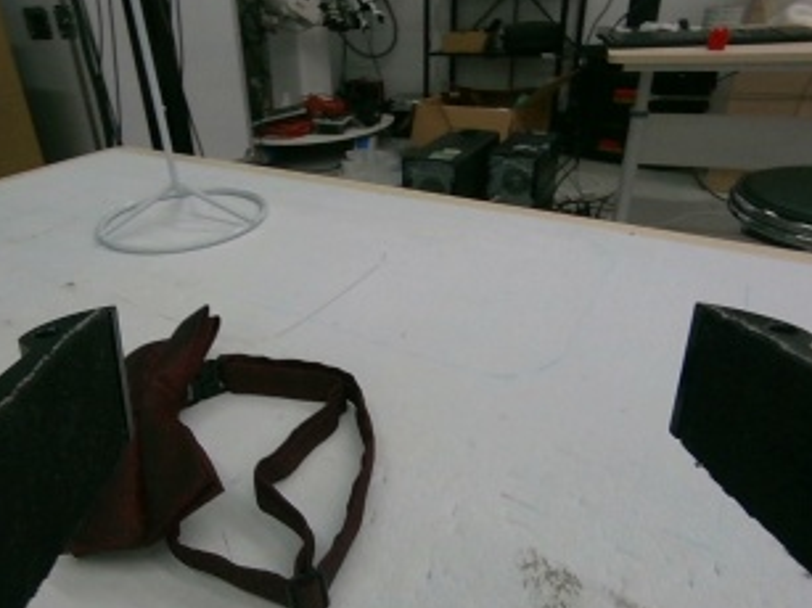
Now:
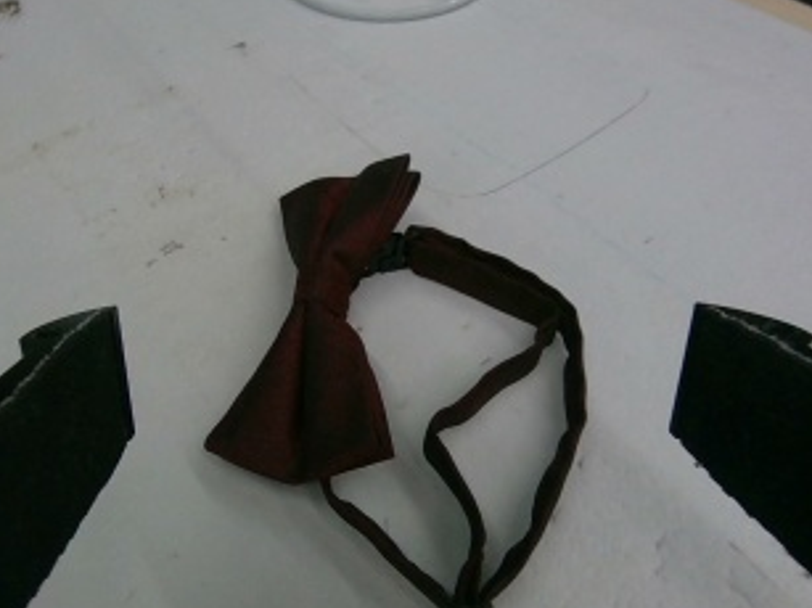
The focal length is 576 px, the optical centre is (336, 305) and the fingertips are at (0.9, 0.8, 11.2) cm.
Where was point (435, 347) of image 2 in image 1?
[254, 434]
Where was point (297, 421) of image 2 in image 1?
[141, 499]
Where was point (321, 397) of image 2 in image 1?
[157, 468]
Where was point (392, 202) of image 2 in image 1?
[200, 338]
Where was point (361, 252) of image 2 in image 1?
[180, 375]
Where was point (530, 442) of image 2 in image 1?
[339, 471]
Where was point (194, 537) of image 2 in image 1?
out of view
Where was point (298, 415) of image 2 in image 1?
[141, 494]
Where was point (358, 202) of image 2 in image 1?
[173, 345]
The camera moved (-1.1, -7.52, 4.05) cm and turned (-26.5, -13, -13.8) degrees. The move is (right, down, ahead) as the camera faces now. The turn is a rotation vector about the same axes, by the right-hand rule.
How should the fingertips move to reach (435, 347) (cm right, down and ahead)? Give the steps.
Same point in image 1: (254, 434)
Lens distortion: small
Without the rotation = (254, 434) rotated by (26.5, 13, 13.8) degrees = (391, 157)
Shift in y = 157 - 347 = -190 px
Pixels from centre = 157 - 305 = -148 px
Depth = (focal length × move down - pixels from centre × move ahead) / shift = (576 × (-7.52) - (-148) × 4.05) / (-190) = (-4331.52 - (-599.4)) / (-190) = -3732.12 / (-190) = 19.6 cm
Right of the camera = (x - centre x) × depth / focal length = (435 - 336) × 19.6 / 576 = 3.4 cm
Down from the camera = (y - centre y) × depth / focal length = (347 - 305) × 19.6 / 576 = 1.4 cm
From the fingertips = (right, down, depth) - fingertips = (3.4, 1.4, 19.6) - (0.9, 0.8, 11.2) = (2.5, 0.6, 8.4) cm
Between the fingers? no
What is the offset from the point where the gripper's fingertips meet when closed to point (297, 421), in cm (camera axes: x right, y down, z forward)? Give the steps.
Same point in image 1: (141, 499)
Lens distortion: small
Without the rotation = (141, 499) rotated by (26.5, 13, 13.8) degrees = (277, 191)
Shift in y = 191 - 421 = -230 px
Pixels from centre = 191 - 305 = -114 px
Depth = (focal length × move down - pixels from centre × move ahead) / shift = (576 × (-7.52) - (-114) × 4.05) / (-230) = (-4331.52 - (-461.7)) / (-230) = -3869.82 / (-230) = 16.8 cm
Right of the camera = (x - centre x) × depth / focal length = (297 - 336) × 16.8 / 576 = -1.1 cm
Down from the camera = (y - centre y) × depth / focal length = (421 - 305) × 16.8 / 576 = 3.4 cm
From the fingertips = (right, down, depth) - fingertips = (-1.1, 3.4, 16.8) - (0.9, 0.8, 11.2) = (-2.0, 2.6, 5.6) cm
Between the fingers? no
